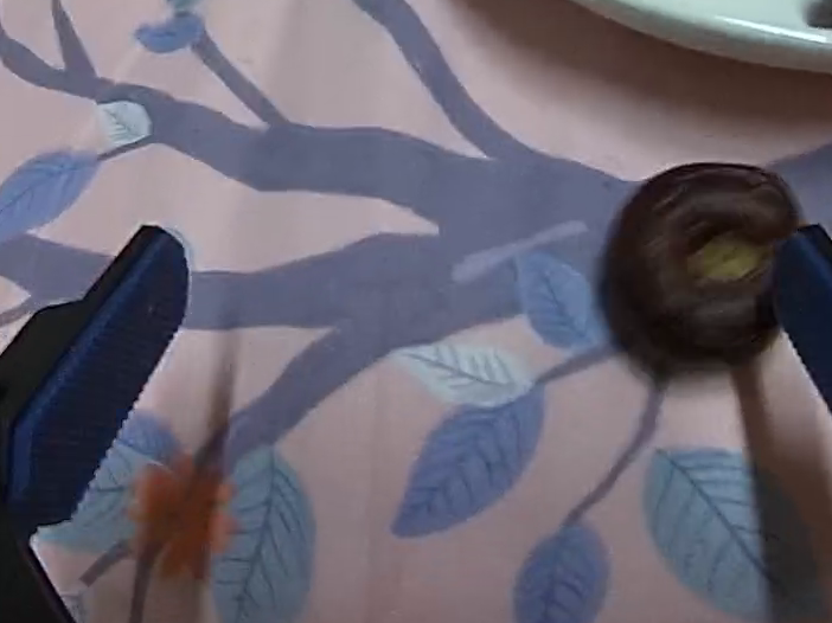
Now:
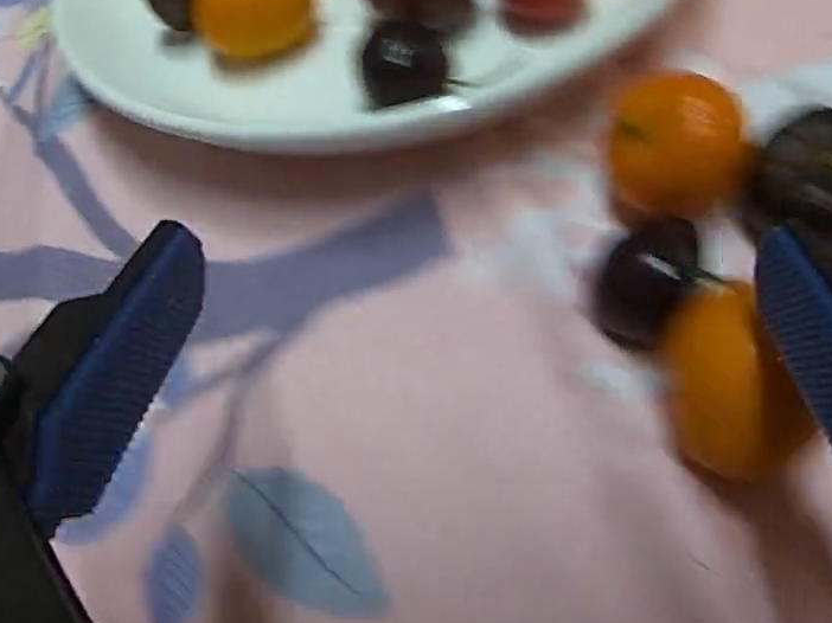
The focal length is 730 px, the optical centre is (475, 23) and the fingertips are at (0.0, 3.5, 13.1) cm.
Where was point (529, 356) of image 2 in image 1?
out of view
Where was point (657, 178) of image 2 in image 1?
out of view
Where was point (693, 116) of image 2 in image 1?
out of view
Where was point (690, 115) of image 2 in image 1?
out of view
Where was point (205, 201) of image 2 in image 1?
[607, 101]
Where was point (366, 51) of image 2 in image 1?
out of view
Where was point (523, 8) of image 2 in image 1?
out of view
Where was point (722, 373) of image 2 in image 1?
out of view
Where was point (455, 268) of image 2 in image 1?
out of view
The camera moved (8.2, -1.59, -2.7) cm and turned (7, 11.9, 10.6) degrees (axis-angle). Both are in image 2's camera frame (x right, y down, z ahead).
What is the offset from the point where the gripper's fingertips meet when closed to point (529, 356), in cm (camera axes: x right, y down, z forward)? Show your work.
Match in image 1: out of view, so can't triangulate
Depth by eye ≈ 15.7 cm
Right of the camera ≈ 1.2 cm
Down from the camera ≈ 7.8 cm
Offset = (right, down, depth) − fingertips = (1.2, 7.8, 15.7) − (0.0, 3.5, 13.1) = (1.2, 4.3, 2.6) cm
Between the fingers? no
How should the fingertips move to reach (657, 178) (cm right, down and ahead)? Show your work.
Match in image 1: out of view, so can't triangulate
Depth by eye ≈ 16.7 cm
Right of the camera ≈ 4.3 cm
Down from the camera ≈ 3.7 cm
Offset = (right, down, depth) − fingertips = (4.3, 3.7, 16.7) − (0.0, 3.5, 13.1) = (4.3, 0.2, 3.6) cm
Between the fingers? no
